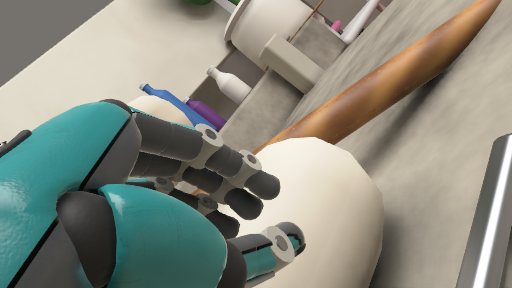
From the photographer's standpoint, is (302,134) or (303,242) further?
(302,134)

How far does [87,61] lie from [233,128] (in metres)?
0.815

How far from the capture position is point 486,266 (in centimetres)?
14.5

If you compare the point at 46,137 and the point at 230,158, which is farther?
the point at 230,158

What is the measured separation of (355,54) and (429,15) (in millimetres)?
402

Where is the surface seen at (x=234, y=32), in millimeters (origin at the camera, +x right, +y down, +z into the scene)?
(-107, -553, 1727)

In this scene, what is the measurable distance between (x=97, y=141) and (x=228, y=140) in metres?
1.184

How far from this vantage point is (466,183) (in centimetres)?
20.6

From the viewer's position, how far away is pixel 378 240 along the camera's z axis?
21.1 centimetres

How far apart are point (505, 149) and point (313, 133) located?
16.4 centimetres

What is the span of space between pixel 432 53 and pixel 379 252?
0.211 meters

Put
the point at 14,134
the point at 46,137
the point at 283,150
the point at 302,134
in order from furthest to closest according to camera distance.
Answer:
the point at 14,134, the point at 302,134, the point at 283,150, the point at 46,137

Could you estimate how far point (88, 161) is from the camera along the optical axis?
0.205ft

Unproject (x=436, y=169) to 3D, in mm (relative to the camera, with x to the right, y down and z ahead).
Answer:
(126, 18, 243)

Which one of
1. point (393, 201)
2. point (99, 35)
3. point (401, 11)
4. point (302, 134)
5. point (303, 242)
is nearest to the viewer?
point (303, 242)

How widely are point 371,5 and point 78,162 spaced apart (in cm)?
208.2

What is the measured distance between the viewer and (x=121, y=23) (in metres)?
1.699

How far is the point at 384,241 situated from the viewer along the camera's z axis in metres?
0.240

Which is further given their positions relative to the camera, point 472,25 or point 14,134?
point 14,134

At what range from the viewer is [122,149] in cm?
7.1

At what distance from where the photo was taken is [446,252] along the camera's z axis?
184 millimetres

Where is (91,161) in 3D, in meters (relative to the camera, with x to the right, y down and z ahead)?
(-0.030, 0.003, 0.063)

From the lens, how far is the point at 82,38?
161.0 cm
